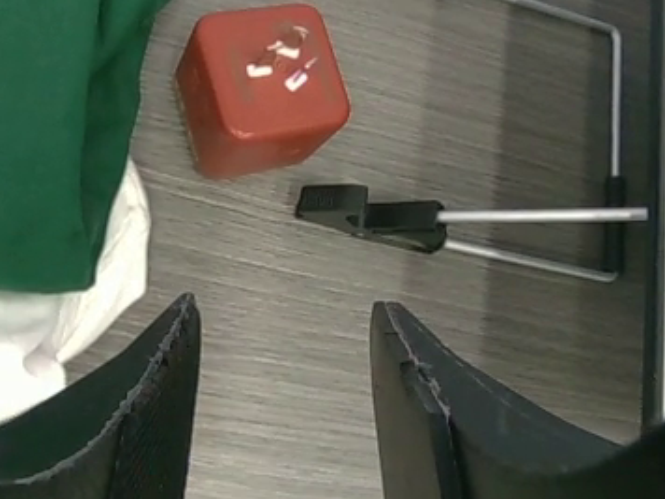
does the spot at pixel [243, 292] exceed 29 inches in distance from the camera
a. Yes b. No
b.
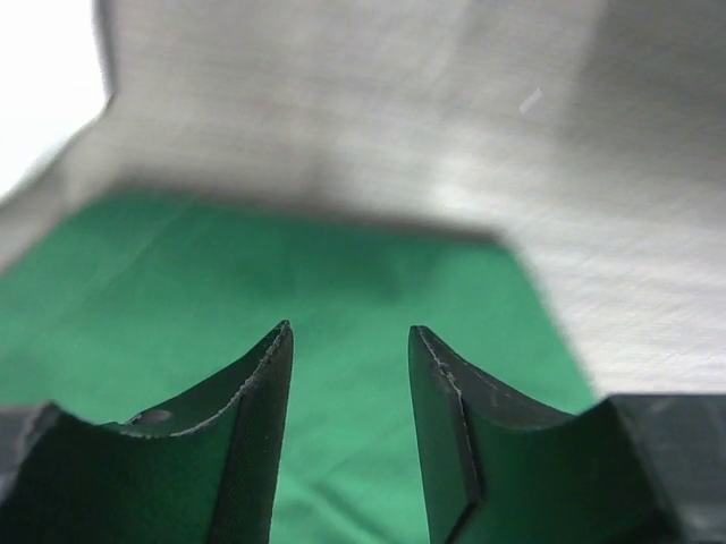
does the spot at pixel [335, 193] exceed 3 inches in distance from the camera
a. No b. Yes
b.
